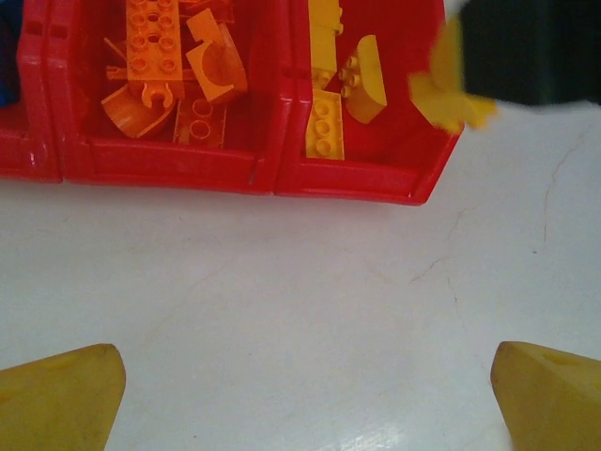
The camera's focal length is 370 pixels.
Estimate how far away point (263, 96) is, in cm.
23.3
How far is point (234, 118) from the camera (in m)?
0.26
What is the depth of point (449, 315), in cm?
30.1
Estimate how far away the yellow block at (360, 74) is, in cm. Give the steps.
Actual size ~ 5.8 cm
Edges: (356, 48), (368, 122)
Size in the image = sqrt((368 - 356)**2 + (122 - 48)**2) = 75 px
Depth = focal length * actual size / size in the image = 370 * 5.8 / 75 = 28.6 cm
